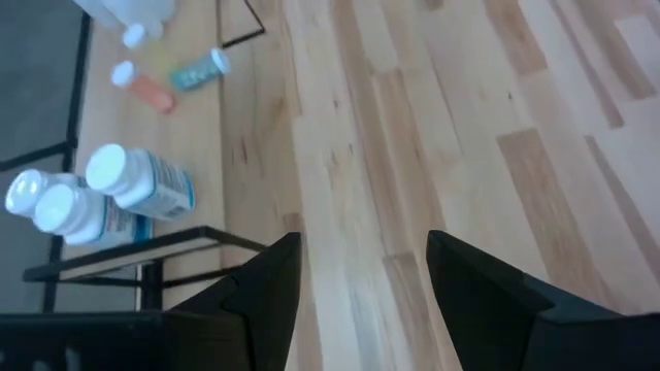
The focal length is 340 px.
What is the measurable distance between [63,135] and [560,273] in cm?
259.0

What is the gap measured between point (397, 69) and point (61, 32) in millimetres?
2984

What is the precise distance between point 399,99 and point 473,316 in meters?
0.42

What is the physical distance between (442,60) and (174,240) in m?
0.41

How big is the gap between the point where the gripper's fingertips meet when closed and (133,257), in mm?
271

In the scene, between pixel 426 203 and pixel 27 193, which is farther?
pixel 426 203

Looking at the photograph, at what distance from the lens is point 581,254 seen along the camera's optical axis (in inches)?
13.81

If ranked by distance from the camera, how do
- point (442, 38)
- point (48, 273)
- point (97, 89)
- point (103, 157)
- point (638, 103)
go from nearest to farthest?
point (103, 157), point (48, 273), point (638, 103), point (97, 89), point (442, 38)

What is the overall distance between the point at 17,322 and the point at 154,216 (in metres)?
0.30

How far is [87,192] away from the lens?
0.28 m

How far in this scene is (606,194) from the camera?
36.1cm

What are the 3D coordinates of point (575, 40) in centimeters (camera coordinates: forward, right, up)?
(42.4, 31.2, 19.0)

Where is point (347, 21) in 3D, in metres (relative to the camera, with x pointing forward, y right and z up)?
(0.539, 0.022, 0.272)

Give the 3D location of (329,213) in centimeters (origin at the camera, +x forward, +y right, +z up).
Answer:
(44.5, -0.5, -3.3)

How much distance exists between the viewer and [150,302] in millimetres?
464

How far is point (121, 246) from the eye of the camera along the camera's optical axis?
0.29 meters

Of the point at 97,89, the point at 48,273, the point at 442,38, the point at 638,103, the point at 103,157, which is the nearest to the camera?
the point at 103,157

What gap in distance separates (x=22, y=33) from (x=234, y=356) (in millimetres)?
3655

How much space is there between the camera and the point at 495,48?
0.45 meters

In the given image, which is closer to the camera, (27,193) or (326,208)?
(27,193)

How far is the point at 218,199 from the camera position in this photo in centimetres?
32.2

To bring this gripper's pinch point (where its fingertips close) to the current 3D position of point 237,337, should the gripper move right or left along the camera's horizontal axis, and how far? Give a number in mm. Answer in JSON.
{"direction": "left", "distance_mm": 26}

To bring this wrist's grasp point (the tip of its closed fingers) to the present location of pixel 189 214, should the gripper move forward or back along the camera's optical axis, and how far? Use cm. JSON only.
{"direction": "forward", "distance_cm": 21.5}

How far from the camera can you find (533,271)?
358mm

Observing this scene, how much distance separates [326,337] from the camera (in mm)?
397

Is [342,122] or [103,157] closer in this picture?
[103,157]

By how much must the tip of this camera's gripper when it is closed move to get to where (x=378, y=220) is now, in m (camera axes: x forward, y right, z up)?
(0.314, 0.048, -0.020)
